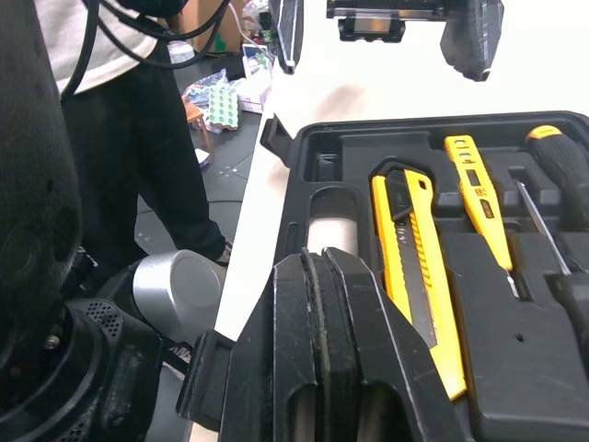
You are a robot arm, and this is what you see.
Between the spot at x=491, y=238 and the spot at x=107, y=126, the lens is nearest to the spot at x=491, y=238.
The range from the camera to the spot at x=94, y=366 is 23 centimetres.
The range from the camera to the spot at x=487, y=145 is 24 centimetres.
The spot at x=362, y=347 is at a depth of 6 centimetres.
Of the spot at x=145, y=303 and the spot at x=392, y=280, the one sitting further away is the spot at x=145, y=303.
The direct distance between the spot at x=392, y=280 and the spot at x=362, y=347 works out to 11 centimetres.
